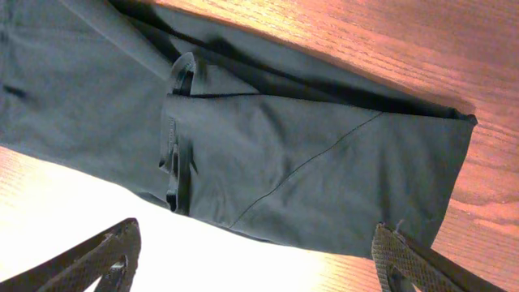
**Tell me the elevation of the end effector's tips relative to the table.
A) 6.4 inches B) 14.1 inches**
A

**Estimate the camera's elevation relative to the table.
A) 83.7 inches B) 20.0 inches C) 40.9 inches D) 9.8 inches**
D

